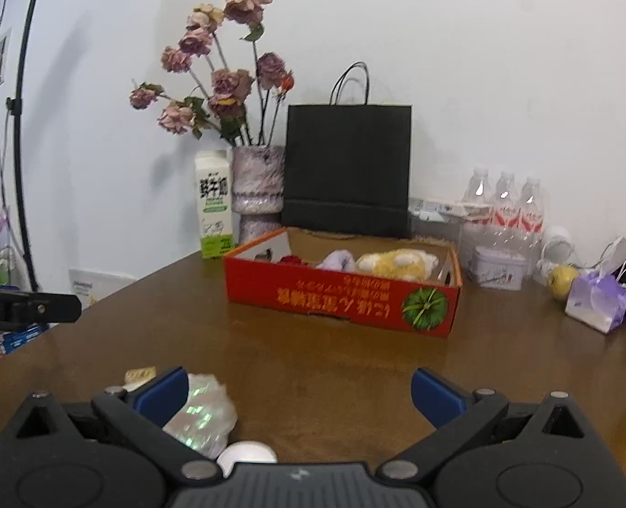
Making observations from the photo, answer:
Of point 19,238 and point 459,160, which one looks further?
point 19,238

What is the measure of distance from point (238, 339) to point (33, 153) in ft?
4.603

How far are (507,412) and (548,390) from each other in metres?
0.317

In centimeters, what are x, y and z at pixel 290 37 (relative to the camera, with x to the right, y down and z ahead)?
(-4.9, -53.4, 71.5)

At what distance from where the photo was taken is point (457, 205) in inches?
22.85

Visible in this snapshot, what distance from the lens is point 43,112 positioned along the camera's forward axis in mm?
994

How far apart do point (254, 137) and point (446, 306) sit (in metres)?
0.628

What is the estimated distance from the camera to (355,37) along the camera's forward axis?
67.7 cm

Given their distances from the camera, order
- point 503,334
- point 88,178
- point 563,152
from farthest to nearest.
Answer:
point 88,178, point 563,152, point 503,334

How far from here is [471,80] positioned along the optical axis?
0.630 m

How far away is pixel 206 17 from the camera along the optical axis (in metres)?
0.539

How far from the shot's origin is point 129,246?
1010mm

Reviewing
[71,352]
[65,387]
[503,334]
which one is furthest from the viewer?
[503,334]

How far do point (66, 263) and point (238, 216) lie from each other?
3.017 ft

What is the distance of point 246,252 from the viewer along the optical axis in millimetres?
545

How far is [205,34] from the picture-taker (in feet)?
1.694

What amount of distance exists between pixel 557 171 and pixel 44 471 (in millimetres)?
869

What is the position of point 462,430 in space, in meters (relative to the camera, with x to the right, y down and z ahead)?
(0.035, 0.039, 0.066)

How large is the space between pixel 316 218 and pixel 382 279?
30.8 cm

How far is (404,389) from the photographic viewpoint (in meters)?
0.311

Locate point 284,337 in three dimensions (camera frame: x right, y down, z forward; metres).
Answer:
(-0.034, 0.101, 0.408)

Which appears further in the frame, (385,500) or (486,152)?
(486,152)
